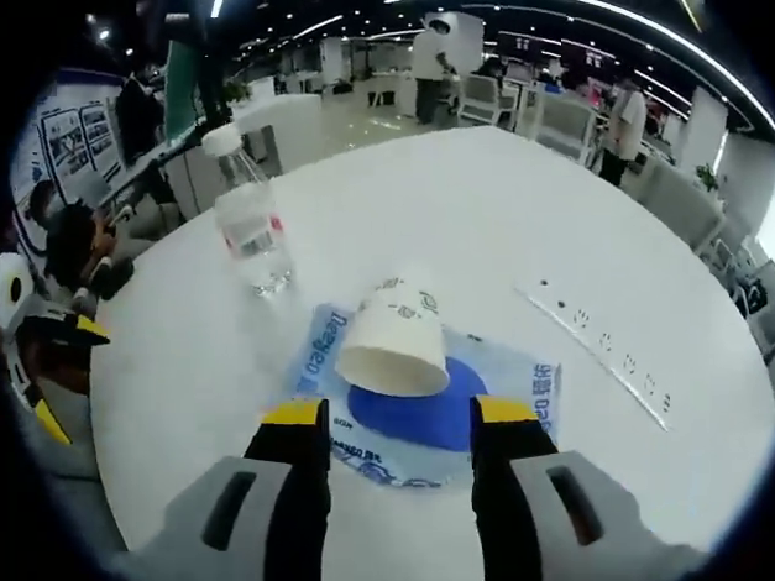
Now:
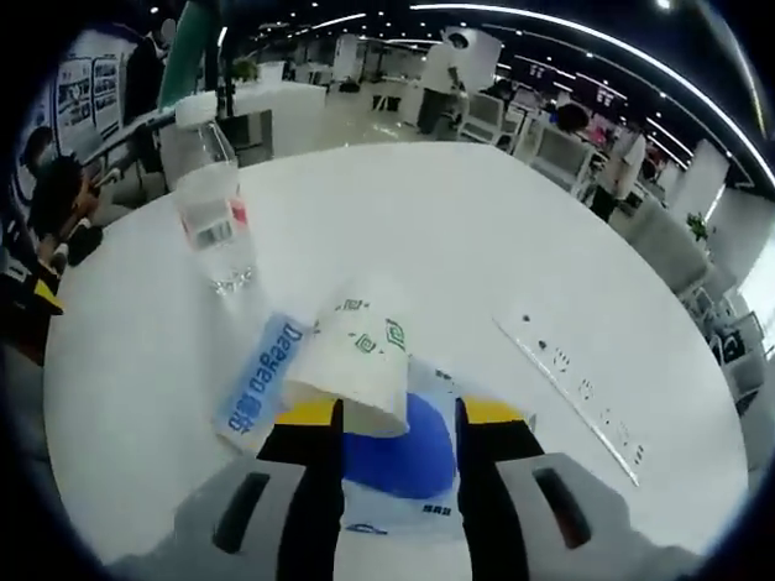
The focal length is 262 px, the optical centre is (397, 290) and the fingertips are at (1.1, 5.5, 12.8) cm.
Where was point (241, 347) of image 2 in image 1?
[292, 338]
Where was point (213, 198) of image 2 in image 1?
[253, 213]
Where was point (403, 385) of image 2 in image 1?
[440, 349]
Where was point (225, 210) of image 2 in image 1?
[265, 222]
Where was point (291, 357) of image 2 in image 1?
[339, 340]
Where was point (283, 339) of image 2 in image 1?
[331, 325]
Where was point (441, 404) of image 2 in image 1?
[475, 364]
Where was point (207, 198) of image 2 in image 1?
[247, 214]
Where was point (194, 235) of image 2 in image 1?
[238, 248]
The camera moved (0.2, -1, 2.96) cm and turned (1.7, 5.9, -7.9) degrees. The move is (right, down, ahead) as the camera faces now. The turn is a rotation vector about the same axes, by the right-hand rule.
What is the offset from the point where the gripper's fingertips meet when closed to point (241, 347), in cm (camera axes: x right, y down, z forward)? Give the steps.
In image 1: (292, 338)
Lens distortion: too large to triangulate
Depth ≈ 18.1 cm
Right of the camera ≈ -12.6 cm
Down from the camera ≈ 4.7 cm
From the fingertips = (right, down, depth) - fingertips = (-12.6, 4.7, 18.1) - (1.1, 5.5, 12.8) = (-13.7, -0.8, 5.3) cm
Between the fingers? no
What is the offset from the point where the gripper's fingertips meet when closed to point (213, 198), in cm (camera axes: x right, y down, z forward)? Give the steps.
In image 1: (253, 213)
Lens distortion: too large to triangulate
Depth ≈ 14.0 cm
Right of the camera ≈ -12.8 cm
Down from the camera ≈ -6.4 cm
From the fingertips = (right, down, depth) - fingertips = (-12.8, -6.4, 14.0) - (1.1, 5.5, 12.8) = (-13.9, -11.9, 1.2) cm
Between the fingers? no
